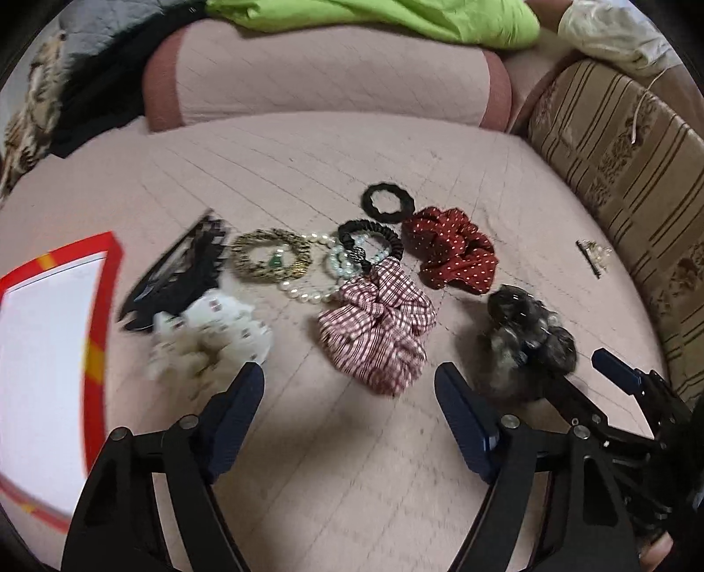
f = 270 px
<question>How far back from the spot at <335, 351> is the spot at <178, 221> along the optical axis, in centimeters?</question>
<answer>The spot at <178, 221> sits 6.1 cm further back.</answer>
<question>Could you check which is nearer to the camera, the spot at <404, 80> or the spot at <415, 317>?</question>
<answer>The spot at <415, 317>, by the look of it.</answer>
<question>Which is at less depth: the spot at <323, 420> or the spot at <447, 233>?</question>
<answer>The spot at <323, 420> is nearer the lens.</answer>
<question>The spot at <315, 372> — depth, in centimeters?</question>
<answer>About 17.5 cm from the camera.</answer>
